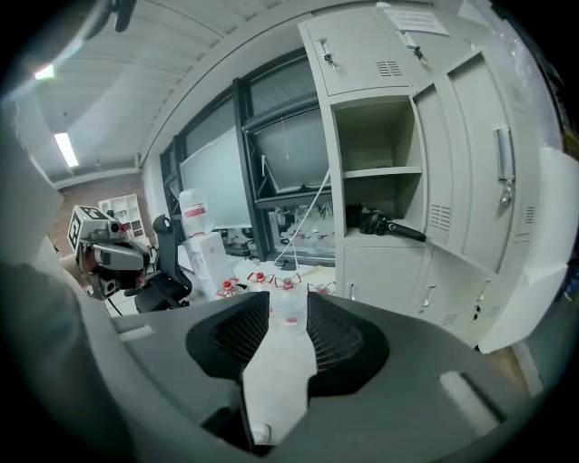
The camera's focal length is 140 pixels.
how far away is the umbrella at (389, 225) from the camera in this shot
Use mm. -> 356 millimetres
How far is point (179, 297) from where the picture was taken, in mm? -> 1061 millimetres
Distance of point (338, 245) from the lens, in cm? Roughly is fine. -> 44 centimetres
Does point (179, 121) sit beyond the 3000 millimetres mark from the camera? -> nope
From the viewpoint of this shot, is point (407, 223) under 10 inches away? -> nope
